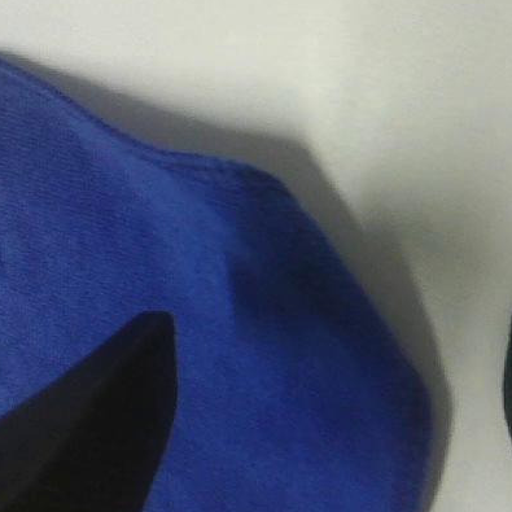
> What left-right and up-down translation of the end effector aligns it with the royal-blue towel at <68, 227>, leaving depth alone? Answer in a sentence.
Shift 6.6 centimeters left and 0.6 centimeters up.
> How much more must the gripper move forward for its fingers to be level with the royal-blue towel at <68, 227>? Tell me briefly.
Still 4.6 centimeters.
